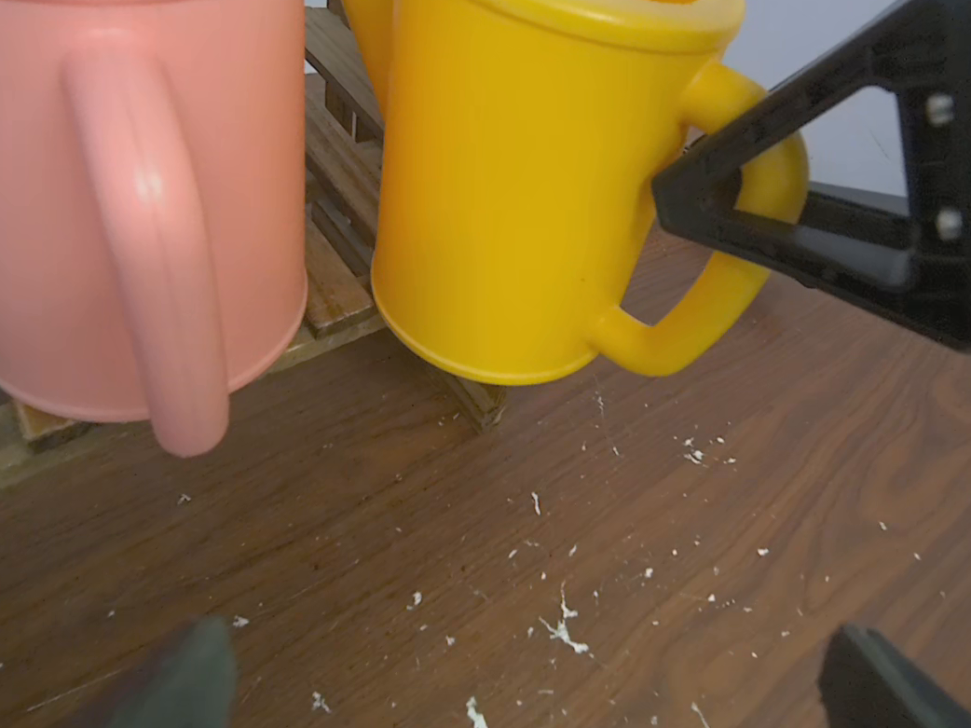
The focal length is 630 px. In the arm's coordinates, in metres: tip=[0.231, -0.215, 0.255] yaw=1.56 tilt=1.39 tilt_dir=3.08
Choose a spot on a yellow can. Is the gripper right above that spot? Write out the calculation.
Yellow can: pixel (496, 138)
Where the gripper would land: below the image
Gap right in the image ≈ -0.011 m
Gap up in the image ≈ 0.108 m
Image right, in the arm's axes = (cos(yaw), sin(yaw)) = (cos(1.56), sin(1.56)) = (0.011, 1.000)
Image up, in the arm's axes = (-sin(yaw), cos(yaw)) = (-1.000, 0.011)
Move = gap right * image right + gap up * image up = -0.011 * (0.011, 1.000) + 0.108 * (-1.000, 0.011) = (-0.108, -0.010) m
New position = tip + move = (0.231, -0.215) + (-0.108, -0.010) = (0.123, -0.225) m
Distance to move = sqrt((-0.108)^2 + (-0.010)^2) = 0.108 m
Lined up (within 0.02 m)? 0.108 >= 0.02, so no
